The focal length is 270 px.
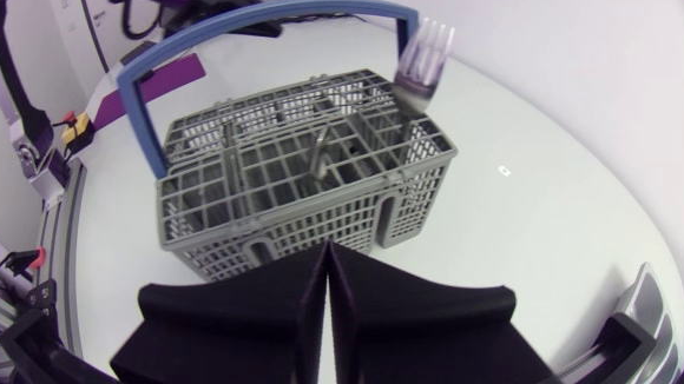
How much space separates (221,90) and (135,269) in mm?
400

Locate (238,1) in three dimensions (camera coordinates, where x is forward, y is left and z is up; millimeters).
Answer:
(197, 99, 184)

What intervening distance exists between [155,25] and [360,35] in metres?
0.607

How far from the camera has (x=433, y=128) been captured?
203mm

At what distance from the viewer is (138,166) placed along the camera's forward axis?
13.87 inches

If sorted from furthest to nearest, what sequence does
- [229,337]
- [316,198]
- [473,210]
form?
[473,210] → [316,198] → [229,337]

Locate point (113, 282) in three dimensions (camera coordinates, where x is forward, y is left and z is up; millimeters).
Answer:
(226, 277, -117)

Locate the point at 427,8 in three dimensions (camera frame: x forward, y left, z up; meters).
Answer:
(0.571, -0.237, 0.488)

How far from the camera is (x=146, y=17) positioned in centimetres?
132.4

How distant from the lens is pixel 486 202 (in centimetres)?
30.4

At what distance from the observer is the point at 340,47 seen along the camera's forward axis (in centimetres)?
61.6

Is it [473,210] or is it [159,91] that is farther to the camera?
[159,91]

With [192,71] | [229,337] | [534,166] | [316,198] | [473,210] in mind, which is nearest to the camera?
[229,337]

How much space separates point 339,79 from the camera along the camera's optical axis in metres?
0.256

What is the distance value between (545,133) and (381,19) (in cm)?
61.7

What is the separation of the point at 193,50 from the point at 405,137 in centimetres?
85.4

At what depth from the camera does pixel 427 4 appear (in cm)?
56.2

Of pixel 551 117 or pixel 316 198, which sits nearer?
pixel 316 198

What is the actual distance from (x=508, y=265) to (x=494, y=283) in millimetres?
30

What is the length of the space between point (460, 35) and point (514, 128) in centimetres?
31.2

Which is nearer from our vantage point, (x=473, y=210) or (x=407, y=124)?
(x=407, y=124)

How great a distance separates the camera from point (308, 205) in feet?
0.528

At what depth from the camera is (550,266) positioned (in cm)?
24.0
